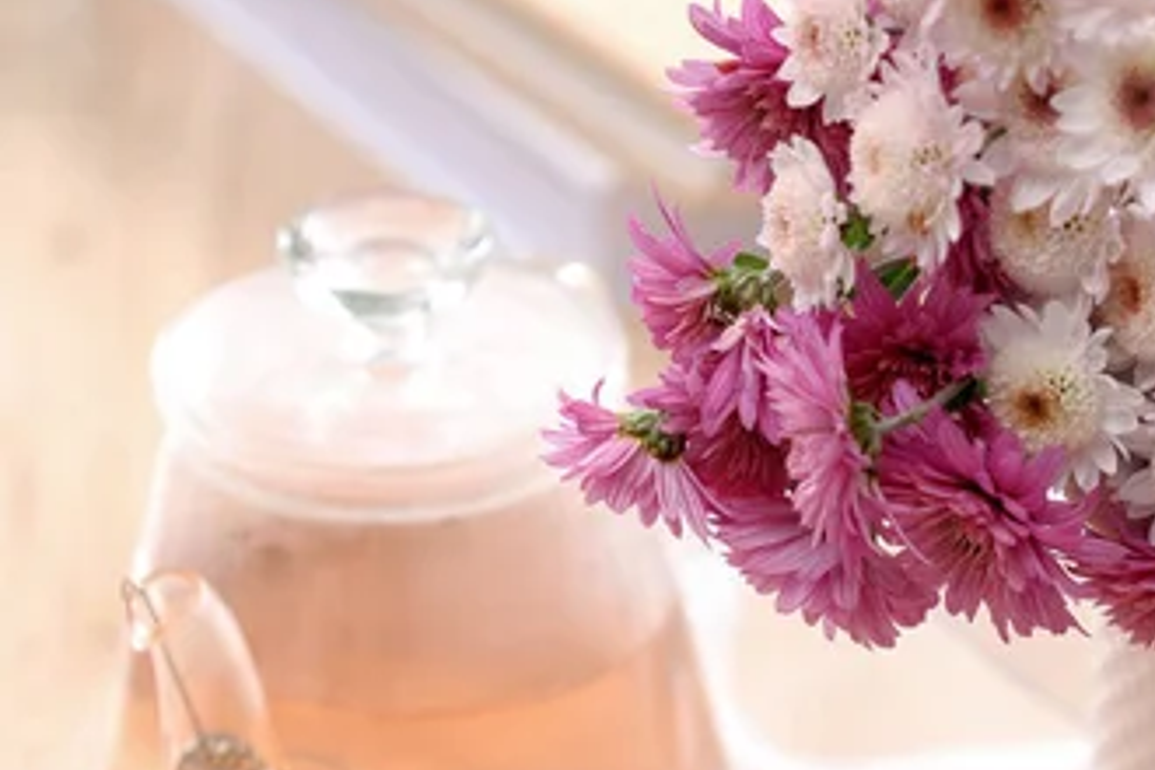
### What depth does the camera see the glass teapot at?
About 109.4 centimetres.

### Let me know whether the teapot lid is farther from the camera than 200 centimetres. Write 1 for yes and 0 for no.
0

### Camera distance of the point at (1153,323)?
About 93.1 centimetres.

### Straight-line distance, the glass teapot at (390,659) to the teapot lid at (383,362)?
About 5.4 centimetres.

